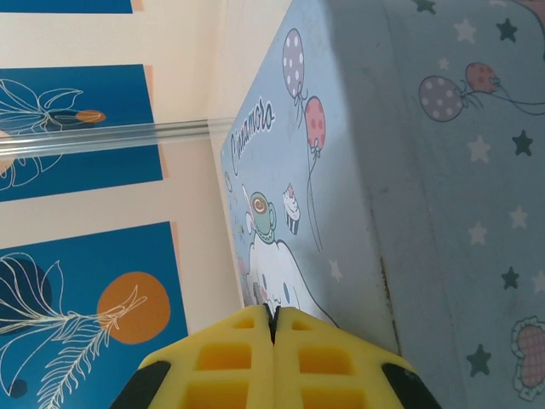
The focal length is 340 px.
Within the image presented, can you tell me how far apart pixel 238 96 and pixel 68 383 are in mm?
709

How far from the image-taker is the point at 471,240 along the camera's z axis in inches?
3.47

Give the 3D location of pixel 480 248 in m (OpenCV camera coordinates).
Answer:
(0.056, 0.012, 0.089)

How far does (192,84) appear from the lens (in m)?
0.696

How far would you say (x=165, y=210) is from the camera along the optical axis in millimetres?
840

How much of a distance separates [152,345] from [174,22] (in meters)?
0.671

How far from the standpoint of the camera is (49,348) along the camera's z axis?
0.721 meters

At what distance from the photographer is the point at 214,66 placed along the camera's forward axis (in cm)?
63.0

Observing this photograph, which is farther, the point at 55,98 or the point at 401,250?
the point at 55,98

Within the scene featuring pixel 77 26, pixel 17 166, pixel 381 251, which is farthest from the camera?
pixel 17 166

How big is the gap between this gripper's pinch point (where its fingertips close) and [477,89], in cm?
8.9

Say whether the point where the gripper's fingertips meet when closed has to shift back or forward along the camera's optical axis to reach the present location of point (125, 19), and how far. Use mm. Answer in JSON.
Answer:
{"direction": "forward", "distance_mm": 399}

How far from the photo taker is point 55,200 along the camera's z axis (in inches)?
30.90

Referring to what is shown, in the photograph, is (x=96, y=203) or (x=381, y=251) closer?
(x=381, y=251)

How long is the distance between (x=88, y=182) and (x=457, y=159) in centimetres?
87.5

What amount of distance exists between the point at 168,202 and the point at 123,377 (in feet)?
1.354

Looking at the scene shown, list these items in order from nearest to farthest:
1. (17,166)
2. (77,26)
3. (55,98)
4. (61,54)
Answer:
(77,26), (61,54), (55,98), (17,166)

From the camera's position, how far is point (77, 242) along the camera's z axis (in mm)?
778

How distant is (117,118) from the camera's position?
776 mm

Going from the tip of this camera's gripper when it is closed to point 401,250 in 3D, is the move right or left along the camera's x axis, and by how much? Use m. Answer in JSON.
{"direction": "right", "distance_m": 0.030}

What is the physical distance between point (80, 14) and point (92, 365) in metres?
0.690

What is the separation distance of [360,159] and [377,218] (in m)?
0.015

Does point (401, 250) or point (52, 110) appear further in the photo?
point (52, 110)

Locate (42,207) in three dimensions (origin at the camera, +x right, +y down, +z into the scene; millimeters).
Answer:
(-535, 7, 775)

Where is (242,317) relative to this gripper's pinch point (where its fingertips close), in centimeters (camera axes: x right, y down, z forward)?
(-0.8, -0.6, -1.2)

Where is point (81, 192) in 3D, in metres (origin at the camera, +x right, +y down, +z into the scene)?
(-0.457, -0.028, 0.802)

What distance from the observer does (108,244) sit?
79.3 cm
